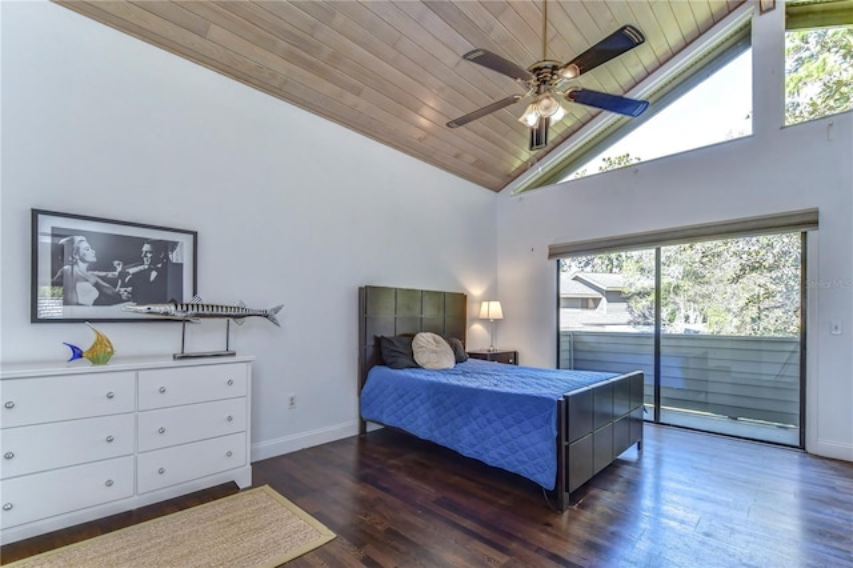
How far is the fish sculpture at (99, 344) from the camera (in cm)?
227.5
